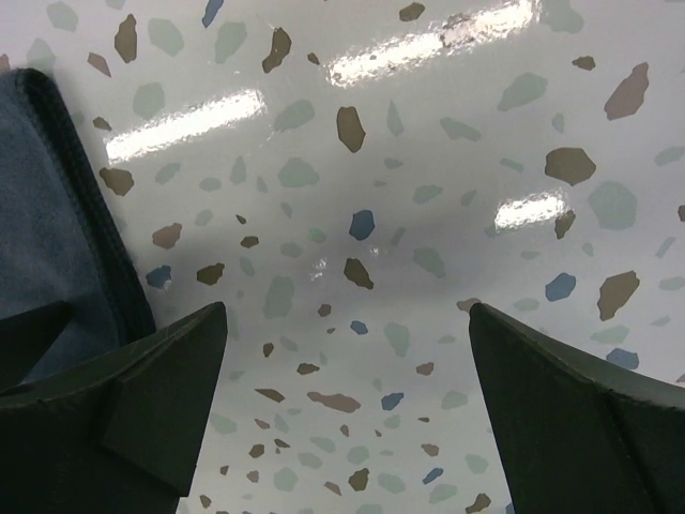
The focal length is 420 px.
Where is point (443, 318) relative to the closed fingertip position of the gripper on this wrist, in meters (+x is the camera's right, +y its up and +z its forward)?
(0.049, -0.010, 0.068)

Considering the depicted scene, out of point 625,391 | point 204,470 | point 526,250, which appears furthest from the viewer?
point 204,470

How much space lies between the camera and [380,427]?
0.247m

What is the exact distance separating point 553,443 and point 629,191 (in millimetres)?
141

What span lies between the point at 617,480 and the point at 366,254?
15.4 centimetres

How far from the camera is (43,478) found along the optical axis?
63 mm

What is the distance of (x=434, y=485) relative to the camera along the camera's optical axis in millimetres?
255

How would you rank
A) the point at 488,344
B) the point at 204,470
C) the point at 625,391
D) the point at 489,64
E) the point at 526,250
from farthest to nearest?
1. the point at 204,470
2. the point at 526,250
3. the point at 489,64
4. the point at 488,344
5. the point at 625,391

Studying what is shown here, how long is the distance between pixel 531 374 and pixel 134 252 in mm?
216

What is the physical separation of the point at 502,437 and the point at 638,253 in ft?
0.412

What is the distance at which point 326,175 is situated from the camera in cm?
20.2

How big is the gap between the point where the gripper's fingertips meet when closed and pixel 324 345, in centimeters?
9.1

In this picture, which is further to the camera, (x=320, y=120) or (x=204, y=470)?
(x=204, y=470)

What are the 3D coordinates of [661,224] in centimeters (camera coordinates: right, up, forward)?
(13.8, 1.7, 18.4)

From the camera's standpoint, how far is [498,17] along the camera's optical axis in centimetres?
16.9

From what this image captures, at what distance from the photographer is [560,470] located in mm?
86

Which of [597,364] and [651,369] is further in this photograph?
[651,369]

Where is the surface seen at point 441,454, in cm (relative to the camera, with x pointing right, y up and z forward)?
(5.3, -11.2, 24.7)

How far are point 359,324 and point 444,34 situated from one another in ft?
0.469

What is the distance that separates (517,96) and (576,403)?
0.140 m

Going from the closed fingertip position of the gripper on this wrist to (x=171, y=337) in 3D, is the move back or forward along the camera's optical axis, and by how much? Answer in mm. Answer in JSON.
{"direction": "back", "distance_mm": 42}

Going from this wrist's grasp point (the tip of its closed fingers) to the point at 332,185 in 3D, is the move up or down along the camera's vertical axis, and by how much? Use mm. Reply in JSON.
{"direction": "up", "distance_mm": 55}

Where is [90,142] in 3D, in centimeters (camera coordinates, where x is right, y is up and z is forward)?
(-13.6, 6.3, 21.7)

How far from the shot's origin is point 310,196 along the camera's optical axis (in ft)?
0.680

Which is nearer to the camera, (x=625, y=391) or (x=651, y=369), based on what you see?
(x=625, y=391)

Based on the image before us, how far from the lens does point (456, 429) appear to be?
239 mm

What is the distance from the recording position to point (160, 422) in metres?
0.098
